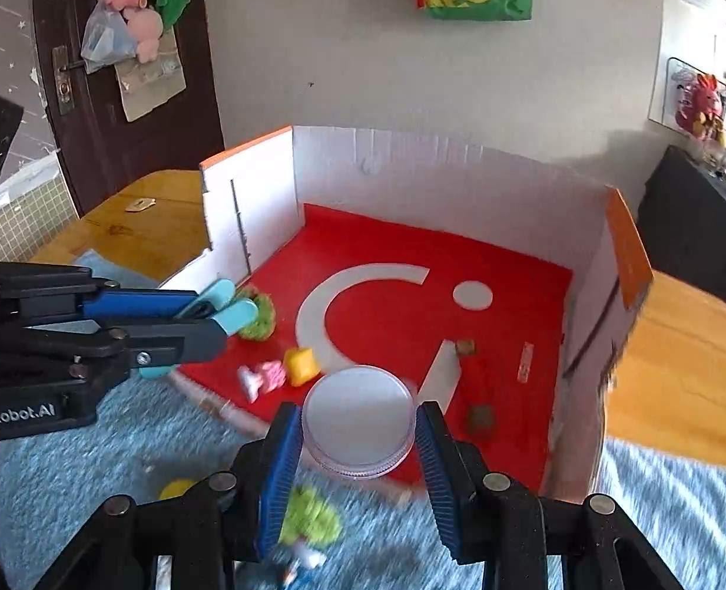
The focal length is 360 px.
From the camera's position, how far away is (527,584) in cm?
4.2

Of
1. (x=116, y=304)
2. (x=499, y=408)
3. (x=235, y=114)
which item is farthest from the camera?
(x=235, y=114)

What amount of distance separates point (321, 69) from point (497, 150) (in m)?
1.230

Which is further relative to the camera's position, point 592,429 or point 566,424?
point 566,424

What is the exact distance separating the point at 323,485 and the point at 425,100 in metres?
1.245

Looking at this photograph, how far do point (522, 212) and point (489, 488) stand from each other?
23.7cm

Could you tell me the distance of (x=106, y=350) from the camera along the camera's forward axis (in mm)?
92

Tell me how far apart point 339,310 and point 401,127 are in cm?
114.9

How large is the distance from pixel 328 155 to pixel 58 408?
0.287 metres

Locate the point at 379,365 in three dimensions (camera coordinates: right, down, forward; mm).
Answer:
(11, 45, 229)

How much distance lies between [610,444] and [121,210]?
642 mm

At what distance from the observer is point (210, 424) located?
0.650 ft

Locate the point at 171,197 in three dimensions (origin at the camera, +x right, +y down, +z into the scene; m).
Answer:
(-0.284, -0.149, 0.475)

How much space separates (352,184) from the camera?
12.36 inches

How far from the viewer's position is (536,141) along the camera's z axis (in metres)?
1.032

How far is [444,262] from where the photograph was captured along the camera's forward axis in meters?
0.307

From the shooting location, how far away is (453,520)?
0.218ft

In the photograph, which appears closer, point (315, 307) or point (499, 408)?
point (499, 408)

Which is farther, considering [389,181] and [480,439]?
[389,181]

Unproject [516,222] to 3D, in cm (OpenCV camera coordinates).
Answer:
(12.0, -5.8, 26.5)

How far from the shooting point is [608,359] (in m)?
0.153

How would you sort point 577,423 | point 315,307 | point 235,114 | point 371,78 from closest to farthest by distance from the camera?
point 577,423 → point 315,307 → point 371,78 → point 235,114

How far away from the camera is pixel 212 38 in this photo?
1.227 m
